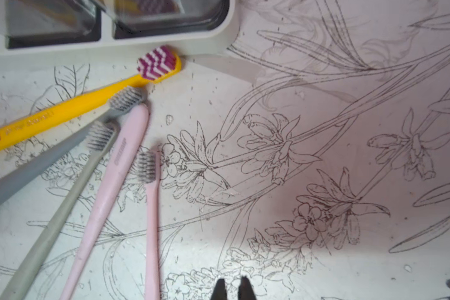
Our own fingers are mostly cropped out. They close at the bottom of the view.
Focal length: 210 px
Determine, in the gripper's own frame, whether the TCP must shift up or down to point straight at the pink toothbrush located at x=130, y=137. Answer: You'd move up.
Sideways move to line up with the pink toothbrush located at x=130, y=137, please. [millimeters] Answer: My estimate is 71mm left.
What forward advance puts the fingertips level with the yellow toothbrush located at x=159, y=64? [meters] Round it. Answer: That'd be 0.08m.
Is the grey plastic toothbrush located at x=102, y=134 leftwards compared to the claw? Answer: Yes.
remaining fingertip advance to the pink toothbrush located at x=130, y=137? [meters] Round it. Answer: Close to 0.08m.
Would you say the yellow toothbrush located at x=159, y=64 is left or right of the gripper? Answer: Easy: left.
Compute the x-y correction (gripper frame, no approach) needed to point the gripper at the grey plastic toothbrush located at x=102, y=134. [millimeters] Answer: Shift 90mm left and 42mm up.
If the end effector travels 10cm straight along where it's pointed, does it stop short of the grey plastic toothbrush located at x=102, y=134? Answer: No.
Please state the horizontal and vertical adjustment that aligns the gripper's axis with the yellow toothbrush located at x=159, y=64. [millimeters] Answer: Shift 45mm left and 83mm up.
